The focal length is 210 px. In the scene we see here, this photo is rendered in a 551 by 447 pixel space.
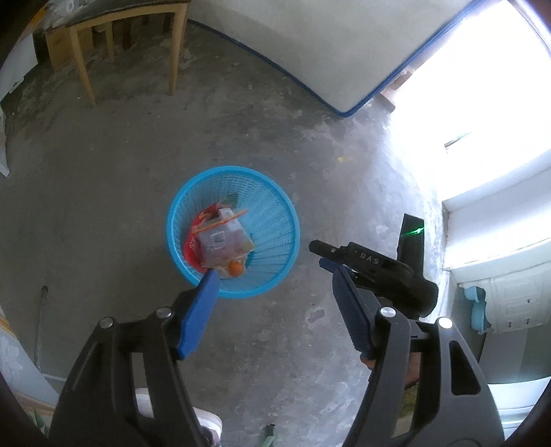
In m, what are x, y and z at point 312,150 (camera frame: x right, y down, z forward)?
(0.139, -0.267, 0.793)

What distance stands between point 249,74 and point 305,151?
47.1cm

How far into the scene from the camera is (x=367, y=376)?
60.4 centimetres

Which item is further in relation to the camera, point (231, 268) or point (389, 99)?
point (389, 99)

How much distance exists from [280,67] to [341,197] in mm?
731

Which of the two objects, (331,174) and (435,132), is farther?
(435,132)

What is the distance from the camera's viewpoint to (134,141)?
0.536 metres

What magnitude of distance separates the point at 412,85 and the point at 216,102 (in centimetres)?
187.6

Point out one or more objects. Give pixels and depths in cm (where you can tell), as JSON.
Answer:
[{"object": "red wrapper", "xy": [193, 246], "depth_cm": 41.0}, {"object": "clear bag", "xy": [224, 241]}, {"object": "concrete floor", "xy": [103, 206], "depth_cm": 45.4}, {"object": "orange", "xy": [236, 268], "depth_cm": 48.9}, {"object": "blue basket", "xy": [276, 220], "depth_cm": 46.0}]

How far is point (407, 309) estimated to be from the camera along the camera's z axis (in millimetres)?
176

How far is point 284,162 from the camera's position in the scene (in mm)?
723

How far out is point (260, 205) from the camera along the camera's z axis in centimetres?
47.5

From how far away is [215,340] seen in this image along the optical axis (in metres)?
0.481

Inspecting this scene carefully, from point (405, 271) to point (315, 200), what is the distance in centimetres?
54.8

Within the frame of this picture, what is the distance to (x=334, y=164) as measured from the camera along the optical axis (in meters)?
0.814

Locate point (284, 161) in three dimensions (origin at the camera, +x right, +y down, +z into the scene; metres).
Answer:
(0.025, -0.200, 0.724)

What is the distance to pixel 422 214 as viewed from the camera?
39.56 inches

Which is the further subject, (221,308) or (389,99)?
(389,99)
